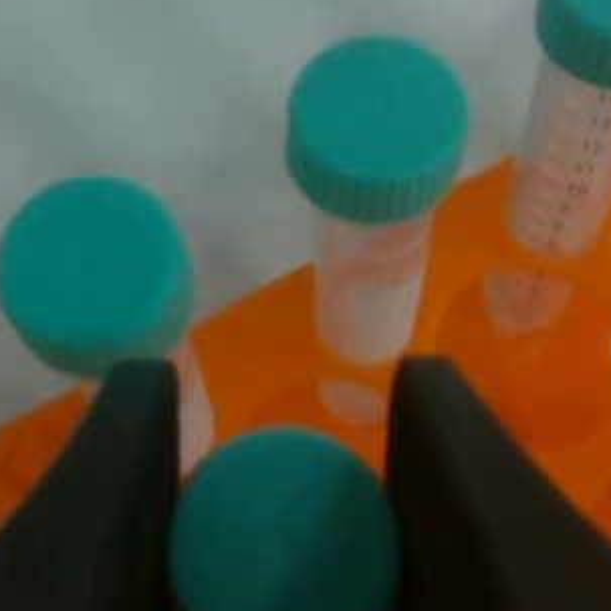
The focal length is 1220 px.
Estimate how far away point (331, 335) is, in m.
0.174
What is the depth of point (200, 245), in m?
0.243
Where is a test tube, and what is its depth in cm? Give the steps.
Position in the image: (285, 537)
Endpoints: (172, 528), (396, 528)
Size in pixels = 396 - 172 = 224 px
True size ≈ 1.9 cm
Distance = focal length · true size / size in pixels = 1220 · 1.9 / 224 = 10.3 cm
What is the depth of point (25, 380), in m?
0.228
